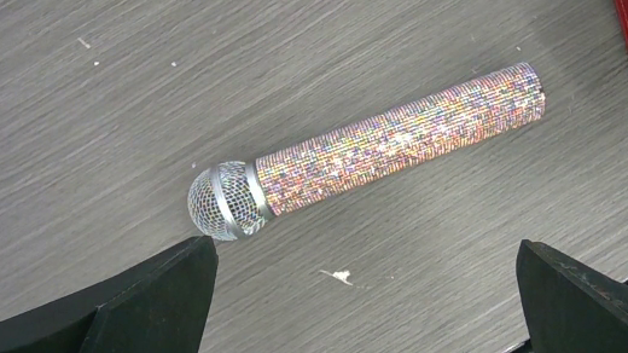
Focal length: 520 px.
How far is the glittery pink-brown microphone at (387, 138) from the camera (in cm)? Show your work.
Actual span ≈ 22.7 cm
Opposite edges: (192, 216), (538, 78)
Span in the image = √((538 - 192)² + (216 - 78)²) = 373 px
Distance = focal length × actual span / span in the image = 520 × 22.7 / 373 = 31.6 cm
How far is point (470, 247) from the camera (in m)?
0.354
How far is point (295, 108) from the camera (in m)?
0.362
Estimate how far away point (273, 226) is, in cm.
35.8
